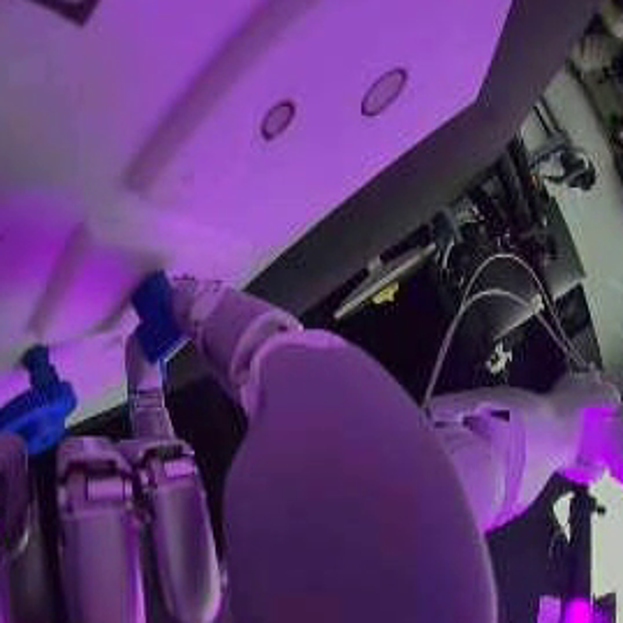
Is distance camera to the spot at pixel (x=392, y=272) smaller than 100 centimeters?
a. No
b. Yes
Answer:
a. No
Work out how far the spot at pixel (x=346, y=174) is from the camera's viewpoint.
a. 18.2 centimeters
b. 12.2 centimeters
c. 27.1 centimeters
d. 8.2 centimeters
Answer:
a. 18.2 centimeters
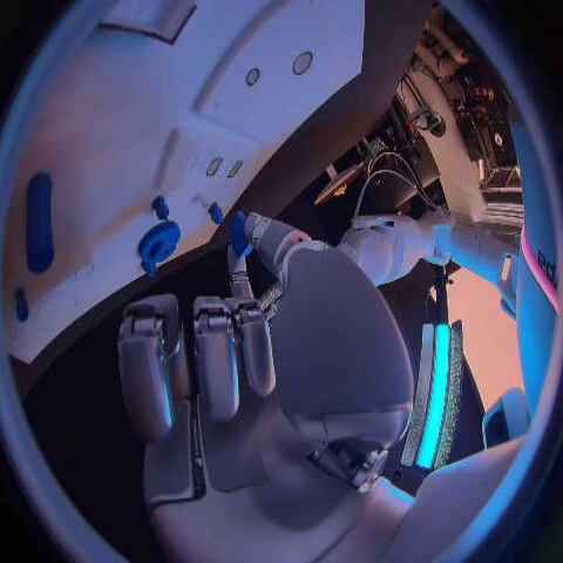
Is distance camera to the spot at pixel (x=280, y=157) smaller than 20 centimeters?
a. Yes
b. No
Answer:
b. No
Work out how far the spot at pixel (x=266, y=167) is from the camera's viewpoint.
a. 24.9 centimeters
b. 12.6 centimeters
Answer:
a. 24.9 centimeters
